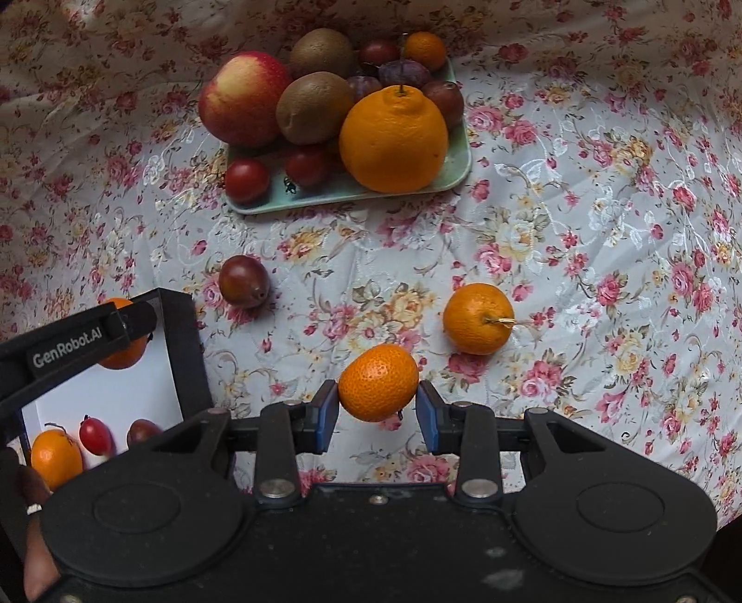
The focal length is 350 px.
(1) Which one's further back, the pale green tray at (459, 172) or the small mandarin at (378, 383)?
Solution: The pale green tray
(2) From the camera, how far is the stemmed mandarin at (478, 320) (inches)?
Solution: 7.2 inches
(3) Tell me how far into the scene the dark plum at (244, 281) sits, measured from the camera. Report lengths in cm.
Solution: 20.5 centimetres
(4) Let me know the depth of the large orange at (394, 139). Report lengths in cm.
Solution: 16.9 centimetres
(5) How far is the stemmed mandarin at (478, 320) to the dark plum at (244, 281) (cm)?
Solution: 14.3 centimetres
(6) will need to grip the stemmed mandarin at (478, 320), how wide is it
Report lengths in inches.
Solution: 1.6 inches
